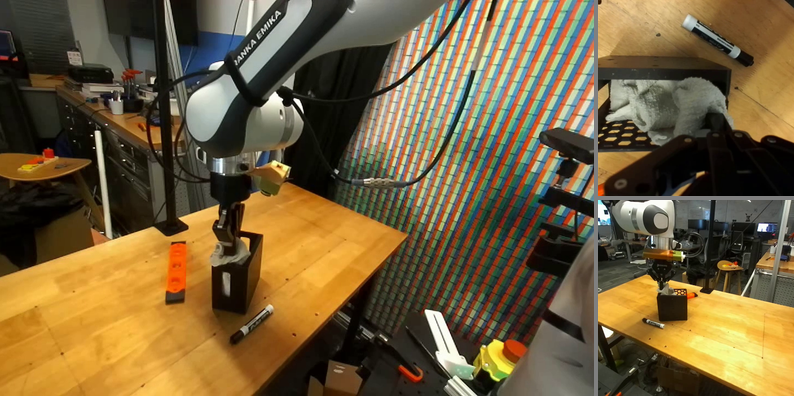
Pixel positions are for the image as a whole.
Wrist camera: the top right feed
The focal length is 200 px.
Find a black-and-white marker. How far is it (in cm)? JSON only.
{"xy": [718, 40], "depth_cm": 28.0}
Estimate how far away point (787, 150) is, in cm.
11.1
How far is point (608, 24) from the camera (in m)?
0.276
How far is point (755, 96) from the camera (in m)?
0.329
